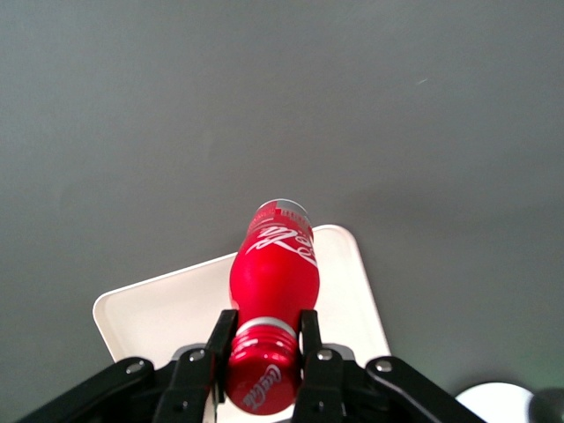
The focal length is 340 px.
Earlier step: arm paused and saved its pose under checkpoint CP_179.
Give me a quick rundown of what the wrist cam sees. A bottle with script lettering is in front of a shallow tray with rounded corners, on a plain grey surface. Black gripper parts come in from the bottom edge. Part of a white rounded object shows at the lower right.
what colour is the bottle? Red, with white lettering
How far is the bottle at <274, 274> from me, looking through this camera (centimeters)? 16.6
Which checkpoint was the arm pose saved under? The arm pose was saved under CP_179.
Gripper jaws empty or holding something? Holding something
